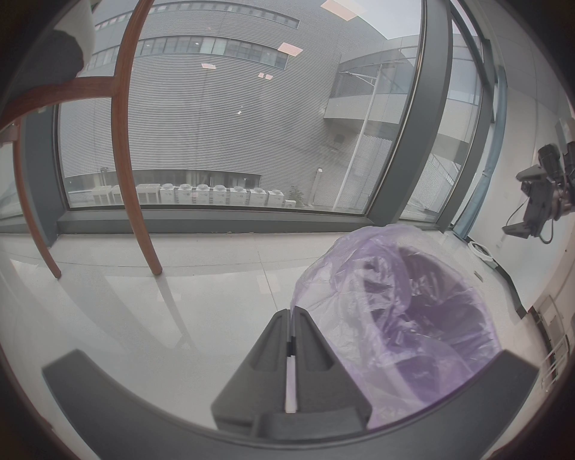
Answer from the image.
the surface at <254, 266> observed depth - 0.400 m
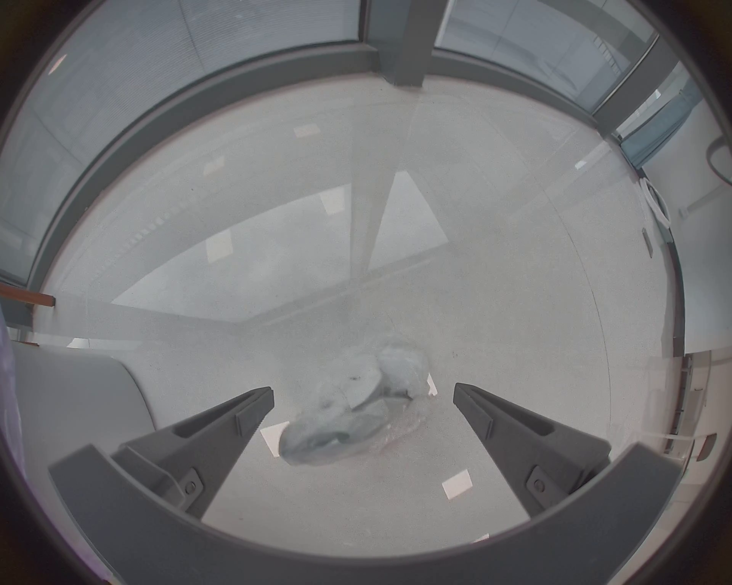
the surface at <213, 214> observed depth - 0.193 m
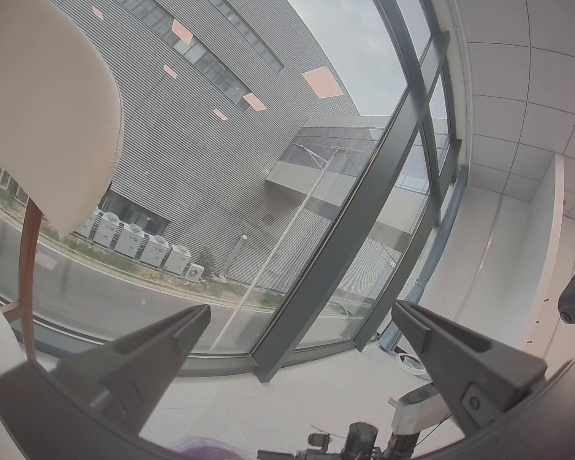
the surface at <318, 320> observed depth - 1.276 m
